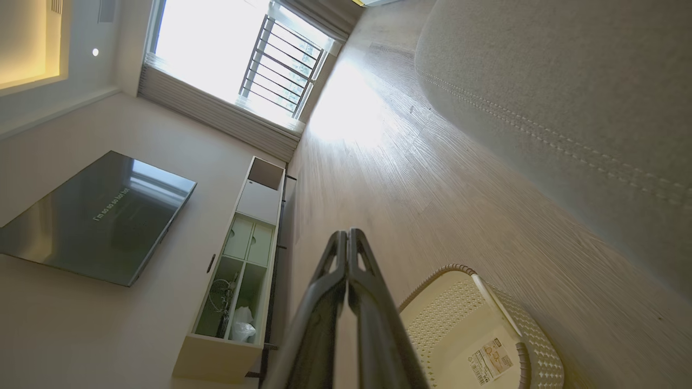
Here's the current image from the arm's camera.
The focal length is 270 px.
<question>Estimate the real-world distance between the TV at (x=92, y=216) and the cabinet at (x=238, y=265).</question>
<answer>approx. 95.9 centimetres</answer>
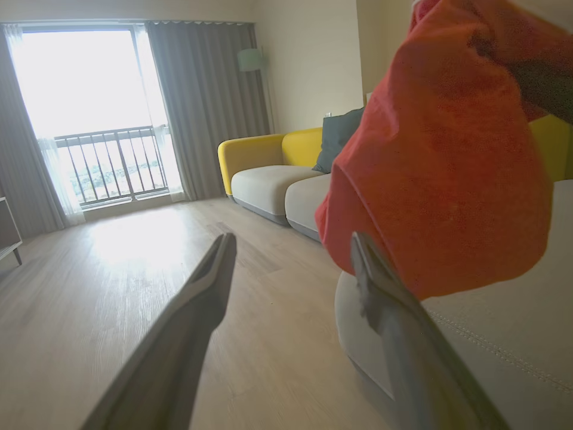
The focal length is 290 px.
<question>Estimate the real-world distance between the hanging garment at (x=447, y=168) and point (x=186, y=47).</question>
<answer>approx. 370.1 centimetres</answer>
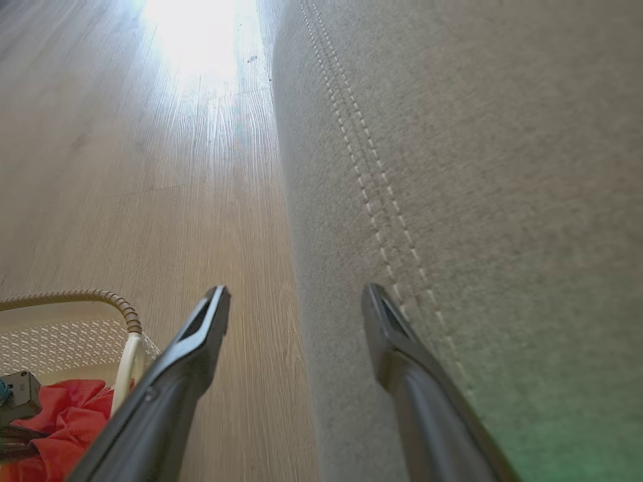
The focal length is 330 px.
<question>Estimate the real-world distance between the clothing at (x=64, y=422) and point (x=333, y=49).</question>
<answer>approx. 40.3 centimetres</answer>
